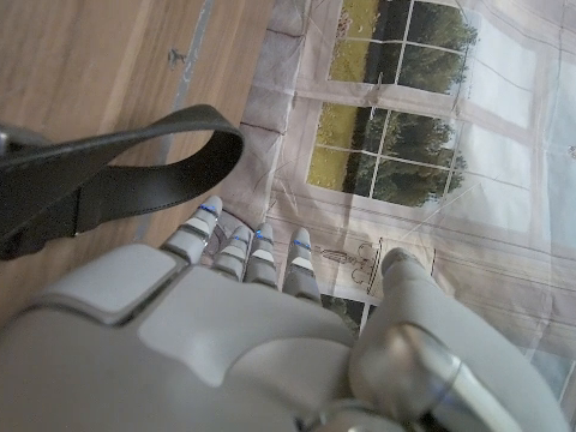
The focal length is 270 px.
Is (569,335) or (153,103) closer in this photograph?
(153,103)

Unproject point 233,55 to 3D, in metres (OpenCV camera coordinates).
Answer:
(-0.076, -0.204, 0.373)

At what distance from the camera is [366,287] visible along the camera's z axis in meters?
0.53

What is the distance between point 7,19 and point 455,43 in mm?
615

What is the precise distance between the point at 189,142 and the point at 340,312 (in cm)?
40.3

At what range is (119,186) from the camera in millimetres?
179

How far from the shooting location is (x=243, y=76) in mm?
448

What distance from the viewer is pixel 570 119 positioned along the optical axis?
0.56 m

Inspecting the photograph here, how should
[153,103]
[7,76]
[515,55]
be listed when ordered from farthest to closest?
[515,55] → [153,103] → [7,76]

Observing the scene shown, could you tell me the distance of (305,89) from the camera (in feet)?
1.75

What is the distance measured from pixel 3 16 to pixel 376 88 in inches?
20.34

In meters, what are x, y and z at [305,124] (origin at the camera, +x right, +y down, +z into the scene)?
(0.033, -0.165, 0.530)

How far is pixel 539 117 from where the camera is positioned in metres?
0.55

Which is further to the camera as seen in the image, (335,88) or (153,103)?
(335,88)

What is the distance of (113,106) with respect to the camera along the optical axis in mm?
160

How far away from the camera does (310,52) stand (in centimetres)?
53.9

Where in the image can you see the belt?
(46, 193)

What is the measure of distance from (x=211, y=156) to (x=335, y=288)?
0.38m
